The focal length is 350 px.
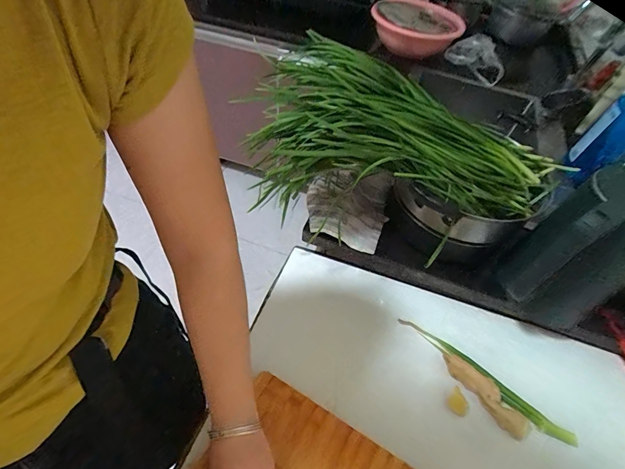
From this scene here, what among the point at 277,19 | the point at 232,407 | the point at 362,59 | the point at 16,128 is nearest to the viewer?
the point at 16,128

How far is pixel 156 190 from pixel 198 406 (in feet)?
1.316

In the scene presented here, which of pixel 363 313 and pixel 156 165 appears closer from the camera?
pixel 156 165

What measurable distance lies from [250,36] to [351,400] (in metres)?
1.339

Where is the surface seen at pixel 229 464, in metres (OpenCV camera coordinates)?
(-0.090, 0.251, 0.384)

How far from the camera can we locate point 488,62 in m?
1.178

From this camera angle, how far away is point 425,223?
0.598 metres

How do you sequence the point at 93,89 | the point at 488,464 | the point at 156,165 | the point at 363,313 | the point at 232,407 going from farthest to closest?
1. the point at 363,313
2. the point at 488,464
3. the point at 232,407
4. the point at 156,165
5. the point at 93,89

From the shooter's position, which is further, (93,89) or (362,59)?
(362,59)

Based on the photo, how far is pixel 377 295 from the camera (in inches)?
25.59

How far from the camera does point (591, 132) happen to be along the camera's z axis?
80.4cm

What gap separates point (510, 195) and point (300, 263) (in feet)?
1.253

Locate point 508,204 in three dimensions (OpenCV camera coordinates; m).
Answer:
(0.314, -0.048, 0.567)

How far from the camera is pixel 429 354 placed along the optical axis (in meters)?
0.575

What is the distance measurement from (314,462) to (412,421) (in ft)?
0.549

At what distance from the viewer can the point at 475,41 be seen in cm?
123.5

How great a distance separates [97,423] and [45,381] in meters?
0.124

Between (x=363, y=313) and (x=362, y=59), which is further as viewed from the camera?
(x=363, y=313)

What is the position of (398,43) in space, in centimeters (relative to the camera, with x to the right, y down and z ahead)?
(27.9, -61.8, 114.1)

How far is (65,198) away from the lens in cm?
22.2

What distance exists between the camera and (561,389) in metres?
0.550

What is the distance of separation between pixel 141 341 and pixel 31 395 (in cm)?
14.9

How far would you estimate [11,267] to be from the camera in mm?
210
